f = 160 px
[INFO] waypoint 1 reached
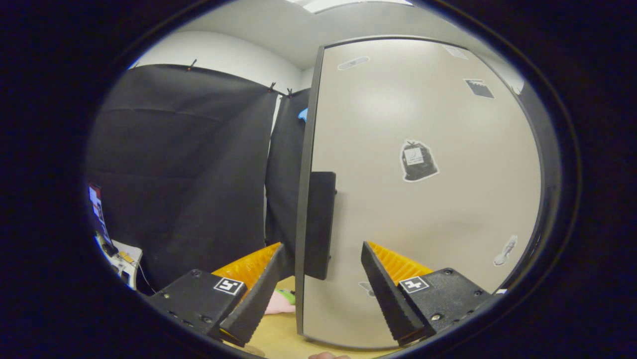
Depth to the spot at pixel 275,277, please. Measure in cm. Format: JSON {"estimate_cm": 10.5}
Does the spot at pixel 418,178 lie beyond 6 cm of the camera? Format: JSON {"estimate": true}
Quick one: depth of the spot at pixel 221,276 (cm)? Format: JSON {"estimate_cm": 7.1}
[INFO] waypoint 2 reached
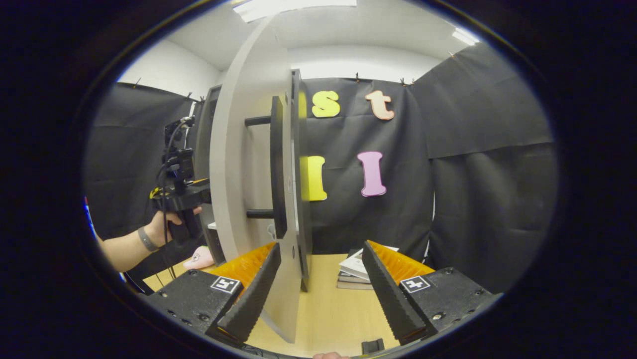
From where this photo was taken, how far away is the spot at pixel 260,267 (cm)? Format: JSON {"estimate_cm": 8.8}
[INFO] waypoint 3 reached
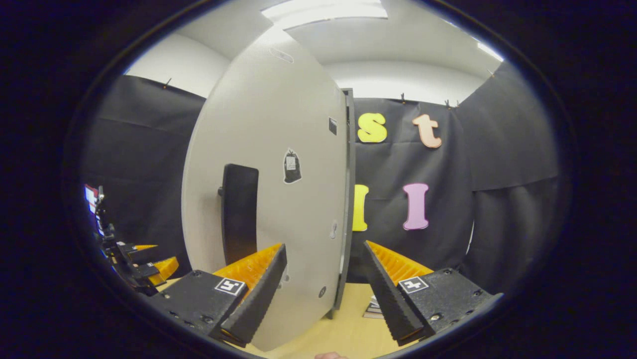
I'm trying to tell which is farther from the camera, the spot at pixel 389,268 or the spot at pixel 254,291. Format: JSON {"estimate": "spot at pixel 389,268"}
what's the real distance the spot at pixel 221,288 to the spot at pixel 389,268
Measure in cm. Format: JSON {"estimate_cm": 10.6}
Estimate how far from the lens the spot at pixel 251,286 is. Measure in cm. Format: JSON {"estimate_cm": 6.9}
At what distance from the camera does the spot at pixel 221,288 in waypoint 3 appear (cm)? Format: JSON {"estimate_cm": 5.1}
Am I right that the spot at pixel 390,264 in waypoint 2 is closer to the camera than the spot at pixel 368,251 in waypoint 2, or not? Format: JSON {"estimate": true}
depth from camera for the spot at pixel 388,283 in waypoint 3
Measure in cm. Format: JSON {"estimate_cm": 7.2}
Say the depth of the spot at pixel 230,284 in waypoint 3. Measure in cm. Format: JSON {"estimate_cm": 5.9}
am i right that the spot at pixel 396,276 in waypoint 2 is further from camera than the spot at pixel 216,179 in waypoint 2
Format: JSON {"estimate": false}
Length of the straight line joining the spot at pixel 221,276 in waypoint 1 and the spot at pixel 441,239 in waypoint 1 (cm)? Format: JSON {"estimate_cm": 19.0}
